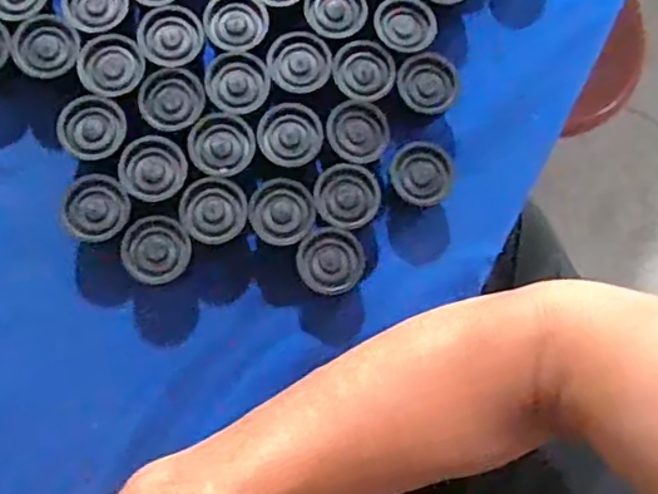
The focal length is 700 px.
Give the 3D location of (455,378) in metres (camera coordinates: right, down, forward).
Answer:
(0.059, 0.061, 0.326)

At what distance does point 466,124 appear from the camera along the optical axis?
16.56 inches

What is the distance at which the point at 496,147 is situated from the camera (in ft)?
1.370

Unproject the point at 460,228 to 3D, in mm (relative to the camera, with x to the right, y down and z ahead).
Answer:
(77, -11, 409)

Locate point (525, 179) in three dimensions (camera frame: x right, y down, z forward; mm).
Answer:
(117, -40, 419)

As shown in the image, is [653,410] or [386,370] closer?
[653,410]

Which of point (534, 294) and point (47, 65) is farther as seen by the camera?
point (47, 65)

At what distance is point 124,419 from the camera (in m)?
0.386

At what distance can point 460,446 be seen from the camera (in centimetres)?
32.9

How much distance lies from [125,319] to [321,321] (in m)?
0.108

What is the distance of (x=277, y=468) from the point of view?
1.041 ft

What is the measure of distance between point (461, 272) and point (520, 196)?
0.198ft

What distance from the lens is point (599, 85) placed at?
2.962 feet

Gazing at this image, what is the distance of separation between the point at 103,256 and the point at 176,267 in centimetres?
4.9

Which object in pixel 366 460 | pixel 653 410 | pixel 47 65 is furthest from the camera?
pixel 47 65

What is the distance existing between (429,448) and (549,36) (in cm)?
26.7

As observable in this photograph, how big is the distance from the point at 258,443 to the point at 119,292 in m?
0.123

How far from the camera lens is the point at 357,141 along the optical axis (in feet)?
1.265

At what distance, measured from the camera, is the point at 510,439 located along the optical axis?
33.6 cm

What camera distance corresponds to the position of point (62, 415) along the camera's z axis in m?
0.385

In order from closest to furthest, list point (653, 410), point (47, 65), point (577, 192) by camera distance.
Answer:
point (653, 410), point (47, 65), point (577, 192)

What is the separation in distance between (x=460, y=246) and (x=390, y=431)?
0.130 m

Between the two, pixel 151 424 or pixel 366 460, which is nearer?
pixel 366 460
